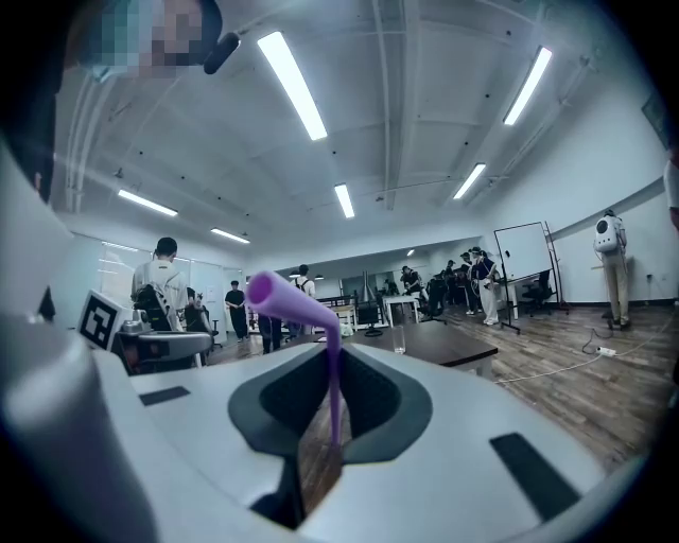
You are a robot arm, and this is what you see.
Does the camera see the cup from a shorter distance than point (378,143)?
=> Yes.
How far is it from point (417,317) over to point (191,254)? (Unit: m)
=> Around 6.32 metres.
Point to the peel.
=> Not visible.
